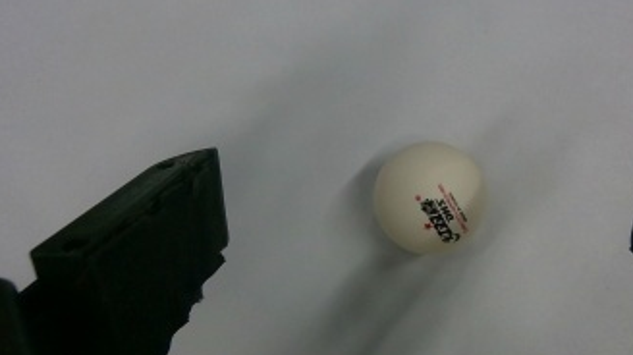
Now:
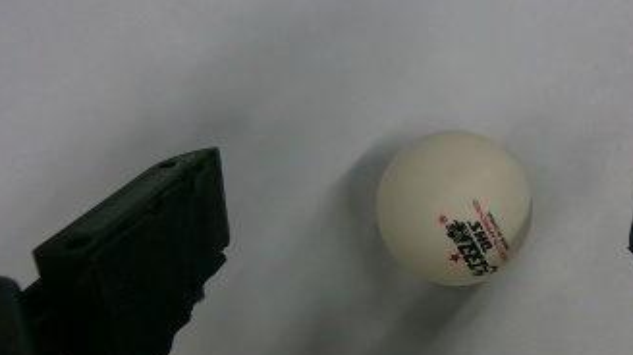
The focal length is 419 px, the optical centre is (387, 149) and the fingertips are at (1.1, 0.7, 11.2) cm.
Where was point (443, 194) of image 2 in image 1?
[417, 181]
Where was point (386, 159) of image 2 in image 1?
[380, 164]
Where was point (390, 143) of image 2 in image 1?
[384, 155]
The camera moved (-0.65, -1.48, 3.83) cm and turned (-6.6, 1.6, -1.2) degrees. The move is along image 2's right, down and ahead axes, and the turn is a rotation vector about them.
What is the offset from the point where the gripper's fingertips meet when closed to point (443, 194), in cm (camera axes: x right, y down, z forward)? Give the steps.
In image 1: (417, 181)
Lens distortion: small
Without the rotation = (417, 181) rotated by (6.6, -1.6, 1.2) degrees = (405, 133)
Parallax in y = 133 - 194 = -61 px
Pixels from centre = 133 - 149 = -16 px
Depth = (focal length × move down - pixels from centre × move ahead) / parallax = (419 × (-1.48) - (-16) × 3.83) / (-61) = (-620.12 - (-61.28)) / (-61) = -558.84 / (-61) = 9.2 cm
Right of the camera = (x - centre x) × depth / focal length = (443 - 387) × 9.2 / 419 = 1.2 cm
Down from the camera = (y - centre y) × depth / focal length = (194 - 149) × 9.2 / 419 = 1.0 cm
Offset = (right, down, depth) - fingertips = (1.2, 1.0, 9.2) - (1.1, 0.7, 11.2) = (0.1, 0.3, -2.0) cm
Would the fingertips close on that exact spot? yes
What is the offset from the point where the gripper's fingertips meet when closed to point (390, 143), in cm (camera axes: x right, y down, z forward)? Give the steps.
In image 1: (384, 155)
Lens distortion: small
Without the rotation = (384, 155) rotated by (6.6, -1.6, 1.2) degrees = (373, 106)
Parallax in y = 106 - 143 = -37 px
Pixels from centre = 106 - 149 = -43 px
Depth = (focal length × move down - pixels from centre × move ahead) / parallax = (419 × (-1.48) - (-43) × 3.83) / (-37) = (-620.12 - (-164.69)) / (-37) = -455.43 / (-37) = 12.3 cm
Right of the camera = (x - centre x) × depth / focal length = (390 - 387) × 12.3 / 419 = 0.1 cm
Down from the camera = (y - centre y) × depth / focal length = (143 - 149) × 12.3 / 419 = -0.2 cm
Offset = (right, down, depth) - fingertips = (0.1, -0.2, 12.3) - (1.1, 0.7, 11.2) = (-1.0, -0.9, 1.1) cm
Would the fingertips close on that exact spot? maybe
